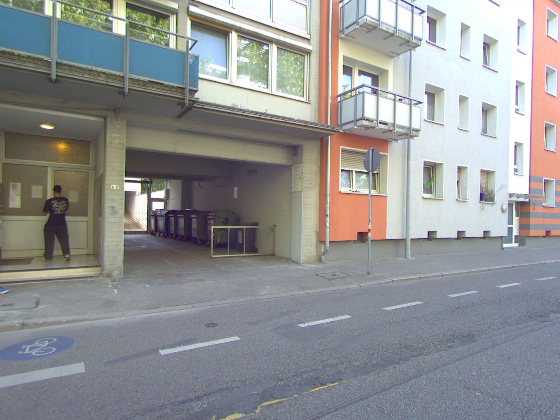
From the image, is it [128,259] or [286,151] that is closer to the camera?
[128,259]

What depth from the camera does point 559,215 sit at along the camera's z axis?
764 inches

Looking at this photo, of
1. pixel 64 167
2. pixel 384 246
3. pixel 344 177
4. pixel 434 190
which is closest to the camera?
pixel 64 167

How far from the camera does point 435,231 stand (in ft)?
44.0

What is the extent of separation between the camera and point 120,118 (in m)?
7.40

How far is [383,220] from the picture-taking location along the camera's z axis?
11777mm

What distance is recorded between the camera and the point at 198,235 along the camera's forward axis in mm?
14359

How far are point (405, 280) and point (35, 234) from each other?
9373 millimetres

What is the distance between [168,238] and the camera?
16.2 m

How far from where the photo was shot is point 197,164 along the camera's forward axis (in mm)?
13720

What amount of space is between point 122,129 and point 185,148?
1555 millimetres

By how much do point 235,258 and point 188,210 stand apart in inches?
269

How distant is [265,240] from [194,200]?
7678 millimetres

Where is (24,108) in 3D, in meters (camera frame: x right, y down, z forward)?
(-5.11, -1.95, 6.66)

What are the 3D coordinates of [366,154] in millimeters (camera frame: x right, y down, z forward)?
(2241, -1381, 9103)

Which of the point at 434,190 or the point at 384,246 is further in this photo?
the point at 434,190

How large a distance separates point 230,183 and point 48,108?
8.11 meters

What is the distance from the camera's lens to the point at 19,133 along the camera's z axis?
8409 millimetres

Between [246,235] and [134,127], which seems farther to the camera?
[246,235]

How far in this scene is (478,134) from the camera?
15.0 meters

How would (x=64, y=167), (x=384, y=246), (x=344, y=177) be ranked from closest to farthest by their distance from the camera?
1. (x=64, y=167)
2. (x=344, y=177)
3. (x=384, y=246)

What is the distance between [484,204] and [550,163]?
6.73 metres

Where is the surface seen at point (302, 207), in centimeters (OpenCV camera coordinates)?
(65, -7, 1016)
